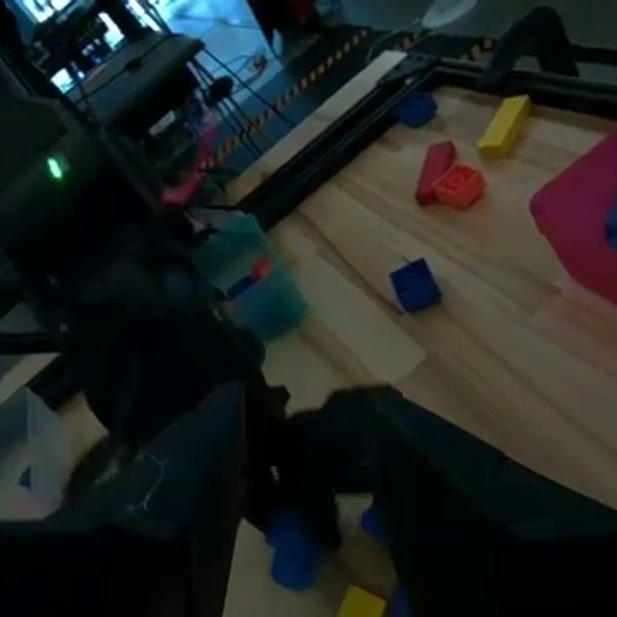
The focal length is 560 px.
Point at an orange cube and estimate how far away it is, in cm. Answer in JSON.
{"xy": [460, 187], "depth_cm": 48.9}
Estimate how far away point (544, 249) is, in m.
0.418
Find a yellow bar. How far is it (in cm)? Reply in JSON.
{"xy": [513, 112], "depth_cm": 52.3}
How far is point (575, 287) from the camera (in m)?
0.382
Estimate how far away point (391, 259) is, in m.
0.511
